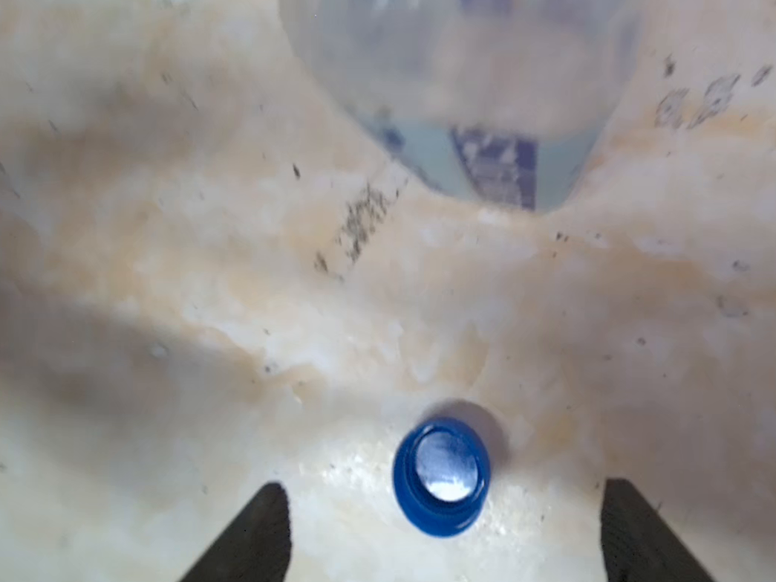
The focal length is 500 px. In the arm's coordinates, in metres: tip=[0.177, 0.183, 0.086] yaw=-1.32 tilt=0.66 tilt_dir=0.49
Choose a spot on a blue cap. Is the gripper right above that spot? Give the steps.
Blue cap: pixel (439, 466)
Going straight down, the gripper lands at: (490, 433)
Error right in the picture ~ -0.017 m
Error up in the picture ~ -0.011 m
Picture right, in the arm's axes = (cos(yaw), sin(yaw)) = (cos(-1.32), sin(-1.32)) = (0.248, -0.969)
Picture up, in the arm's axes = (-sin(yaw), cos(yaw)) = (0.969, 0.248)
Move = error right * picture right + error up * picture up = -0.017 * (0.248, -0.969) + (-0.011) * (0.969, 0.248) = (-0.015, 0.014) m
New position = tip + move = (0.177, 0.183) + (-0.015, 0.014) = (0.162, 0.197) m
Distance to move = sqrt((-0.015)**2 + 0.014**2) = 0.021 m
Lined up (within 0.02 m)? 0.021 >= 0.02, so no
